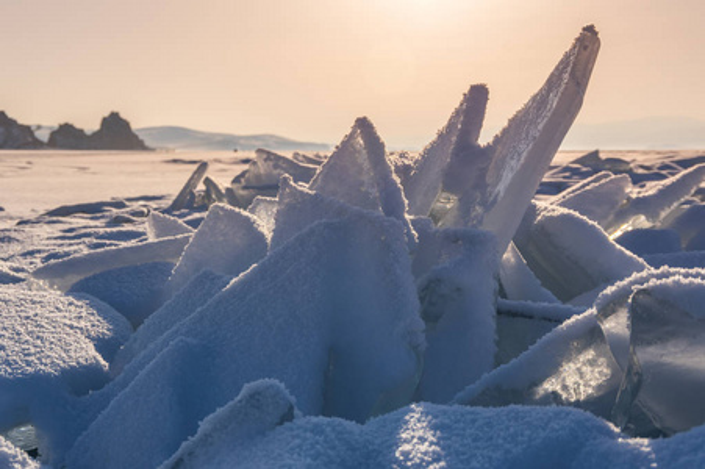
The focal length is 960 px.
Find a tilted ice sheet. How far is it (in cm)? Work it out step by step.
Location: (555, 372)
Edges: (455, 397), (611, 357)
Size in pixels = √((611 − 455)² + (397 − 357)²) = 161 px
Physical size ≈ 33.2 cm
Distance = focal length × physical size ÷ size in pixels = 960 × 33.2 ÷ 161 = 198.0 cm
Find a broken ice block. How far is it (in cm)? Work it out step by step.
Location: (526, 147)
Edges: (475, 227), (596, 32)
Size in pixels = √((596 − 475)² + (227 − 32)²) = 229 px
Physical size ≈ 63.3 cm
Distance = focal length × physical size ÷ size in pixels = 960 × 63.3 ÷ 229 = 265.4 cm
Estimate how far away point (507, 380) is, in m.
1.986
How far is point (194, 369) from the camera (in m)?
2.069
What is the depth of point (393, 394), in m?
2.098
